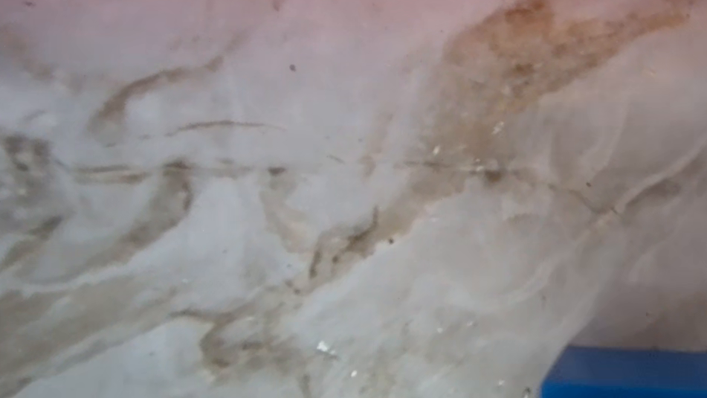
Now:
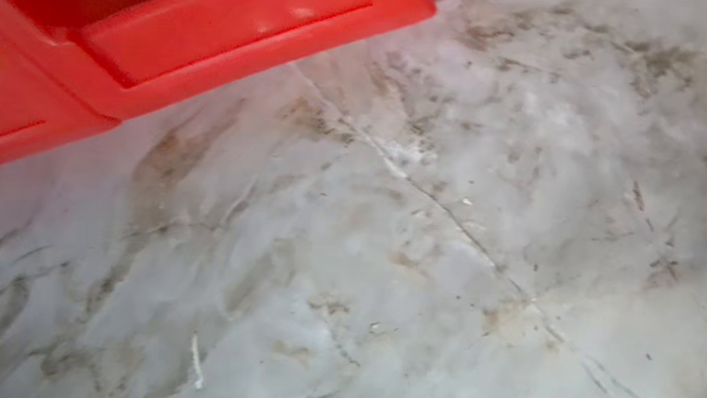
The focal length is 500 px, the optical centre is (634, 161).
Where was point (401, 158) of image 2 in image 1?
out of view
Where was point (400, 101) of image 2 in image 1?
out of view
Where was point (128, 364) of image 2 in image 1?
out of view
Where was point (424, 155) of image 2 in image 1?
out of view
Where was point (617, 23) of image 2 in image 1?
out of view
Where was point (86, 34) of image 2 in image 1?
out of view
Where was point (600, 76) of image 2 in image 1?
out of view
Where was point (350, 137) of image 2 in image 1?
out of view
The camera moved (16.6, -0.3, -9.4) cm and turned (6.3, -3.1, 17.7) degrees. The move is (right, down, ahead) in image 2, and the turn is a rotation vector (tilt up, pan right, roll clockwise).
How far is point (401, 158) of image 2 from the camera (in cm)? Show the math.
Same point in image 1: out of view, so can't triangulate
Depth ~ 18.5 cm
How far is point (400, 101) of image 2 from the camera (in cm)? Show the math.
Same point in image 1: out of view, so can't triangulate
Depth ~ 18.8 cm
